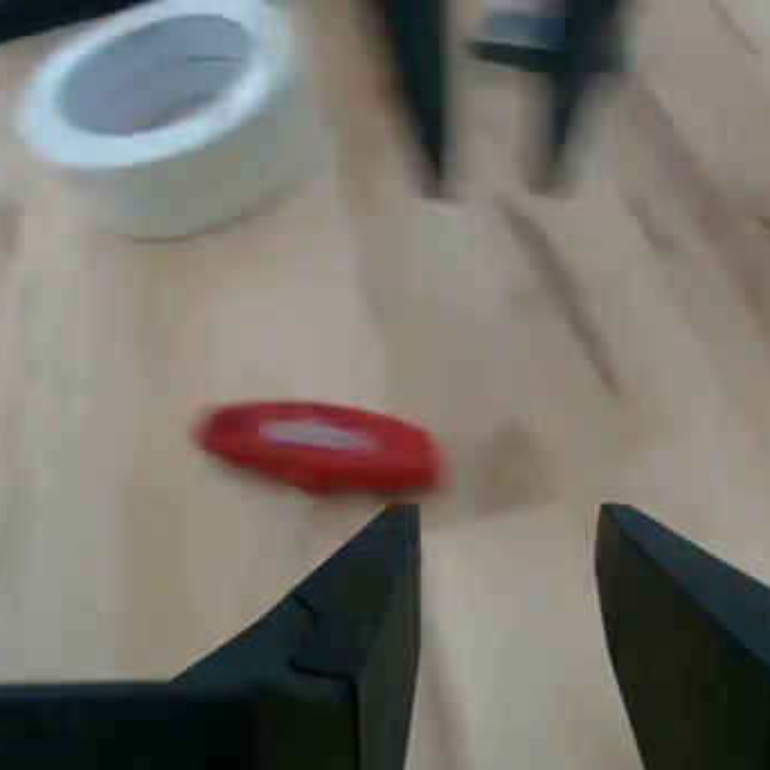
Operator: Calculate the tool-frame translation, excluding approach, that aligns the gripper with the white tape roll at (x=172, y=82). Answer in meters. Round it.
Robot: Left by 0.14 meters and up by 0.08 meters
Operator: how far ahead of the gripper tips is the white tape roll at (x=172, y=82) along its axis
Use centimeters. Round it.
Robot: 25 centimeters
